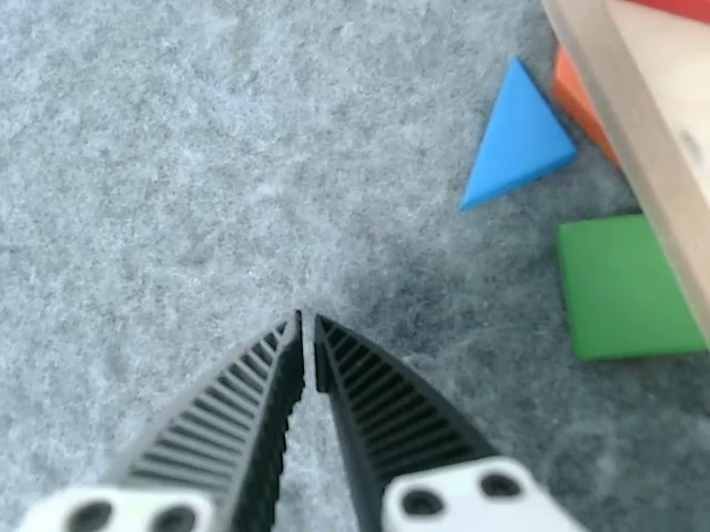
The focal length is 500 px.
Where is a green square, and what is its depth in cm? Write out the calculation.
Position in the image: (627, 309)
Edge pixels: (621, 216), (640, 355)
Size in pixels = √((640 − 621)² + (355 − 216)²) = 140 px
Real size ≈ 3.1 cm
Depth = focal length × real size ÷ size in pixels = 500 × 3.1 ÷ 140 = 11.1 cm
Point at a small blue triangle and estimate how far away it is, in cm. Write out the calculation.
Position in the image: (526, 144)
Edge pixels: (485, 133), (567, 161)
Size in pixels = √((567 − 485)² + (161 − 133)²) = 87 px
Real size ≈ 2.1 cm
Depth = focal length × real size ÷ size in pixels = 500 × 2.1 ÷ 87 = 12.1 cm
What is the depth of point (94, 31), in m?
0.17
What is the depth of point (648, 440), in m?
0.12
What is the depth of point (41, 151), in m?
0.17
